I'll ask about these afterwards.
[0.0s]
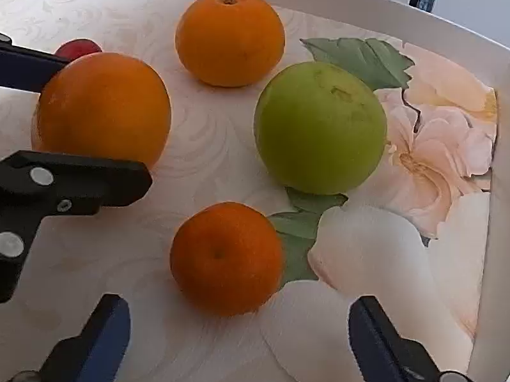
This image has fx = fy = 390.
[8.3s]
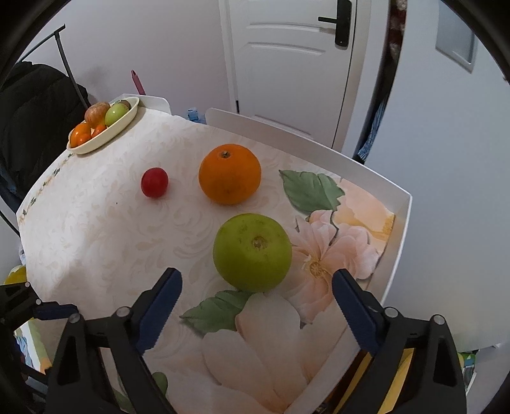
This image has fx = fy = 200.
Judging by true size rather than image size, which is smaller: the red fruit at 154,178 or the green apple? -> The red fruit
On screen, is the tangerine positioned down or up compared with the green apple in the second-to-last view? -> Down
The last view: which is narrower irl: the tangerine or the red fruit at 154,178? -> The red fruit
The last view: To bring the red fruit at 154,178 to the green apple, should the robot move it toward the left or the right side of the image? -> Right
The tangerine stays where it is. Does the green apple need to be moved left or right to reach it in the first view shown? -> Left
